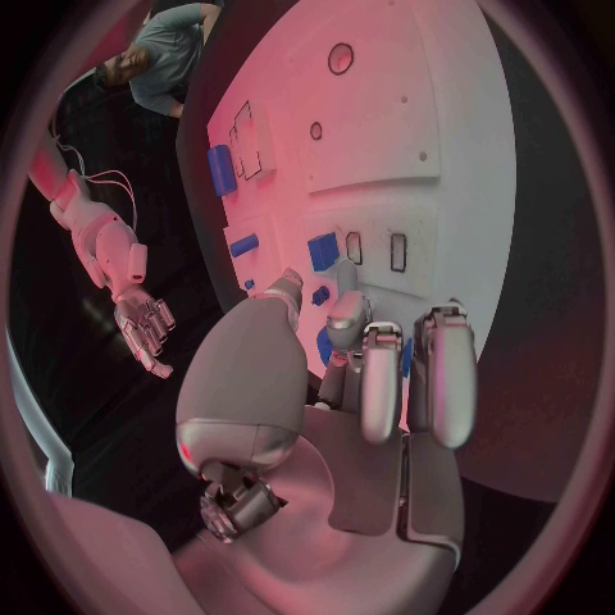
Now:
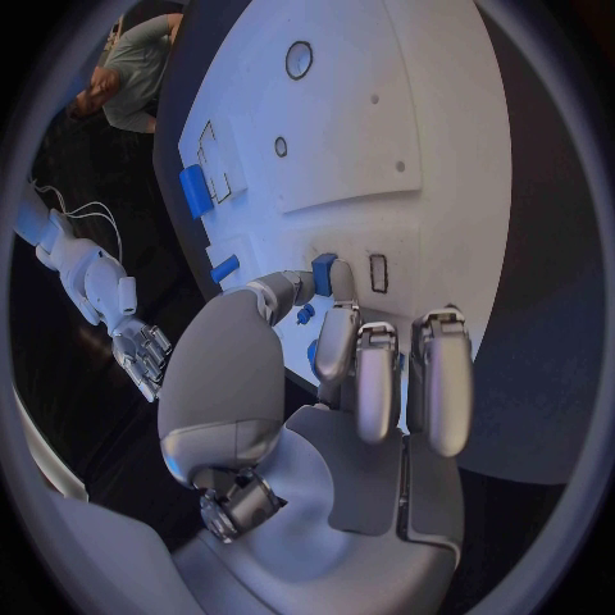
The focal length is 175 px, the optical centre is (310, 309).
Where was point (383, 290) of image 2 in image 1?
[401, 269]
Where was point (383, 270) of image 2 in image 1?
[403, 250]
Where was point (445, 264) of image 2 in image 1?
[458, 248]
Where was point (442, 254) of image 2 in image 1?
[456, 238]
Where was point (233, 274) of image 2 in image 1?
[250, 253]
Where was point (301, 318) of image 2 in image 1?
[316, 298]
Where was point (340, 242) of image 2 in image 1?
[363, 222]
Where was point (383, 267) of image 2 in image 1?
[403, 246]
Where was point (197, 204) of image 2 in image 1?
[222, 182]
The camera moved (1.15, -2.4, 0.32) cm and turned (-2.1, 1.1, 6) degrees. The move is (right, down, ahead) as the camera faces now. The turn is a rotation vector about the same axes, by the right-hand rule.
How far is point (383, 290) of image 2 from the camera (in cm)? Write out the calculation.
Match in image 1: (401, 269)
Lens distortion: too large to triangulate
Depth by eye ≈ 11.4 cm
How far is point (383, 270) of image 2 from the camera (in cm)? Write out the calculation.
Match in image 1: (403, 250)
Lens distortion: too large to triangulate
Depth by eye ≈ 10.7 cm
